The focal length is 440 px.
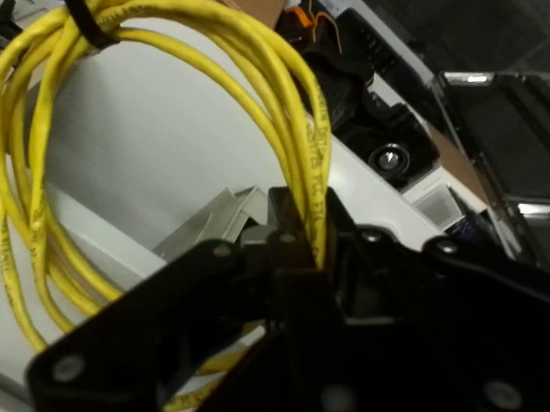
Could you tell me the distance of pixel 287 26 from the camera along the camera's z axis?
81.2cm

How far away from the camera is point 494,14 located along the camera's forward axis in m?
1.87

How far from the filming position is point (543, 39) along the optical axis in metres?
1.91

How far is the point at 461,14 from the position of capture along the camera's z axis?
6.154 ft

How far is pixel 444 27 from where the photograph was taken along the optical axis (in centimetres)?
191.3

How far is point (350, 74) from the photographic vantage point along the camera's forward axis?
2.540 ft
